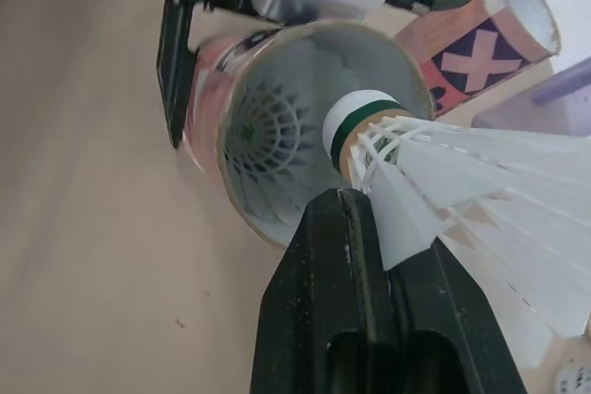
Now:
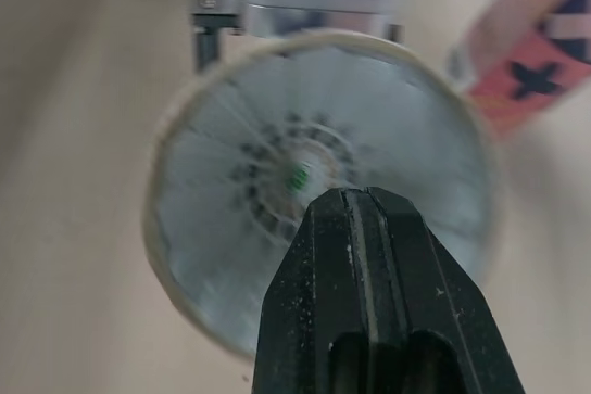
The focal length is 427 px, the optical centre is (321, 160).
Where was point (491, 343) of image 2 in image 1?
on the gripper
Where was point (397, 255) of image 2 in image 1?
on the gripper
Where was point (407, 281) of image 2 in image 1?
on the gripper
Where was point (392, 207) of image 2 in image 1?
on the gripper
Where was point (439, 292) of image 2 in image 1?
on the gripper
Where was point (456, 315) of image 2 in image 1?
on the gripper
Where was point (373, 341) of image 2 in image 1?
on the gripper
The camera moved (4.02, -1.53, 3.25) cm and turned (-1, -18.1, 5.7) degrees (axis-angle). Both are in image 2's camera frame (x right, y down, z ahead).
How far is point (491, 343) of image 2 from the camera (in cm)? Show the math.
Match in image 1: it moves with the camera, so can't triangulate
Depth by eye ≈ 5.7 cm
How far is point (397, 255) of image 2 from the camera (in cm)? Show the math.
Match in image 1: it moves with the camera, so can't triangulate
Depth by eye ≈ 6.6 cm
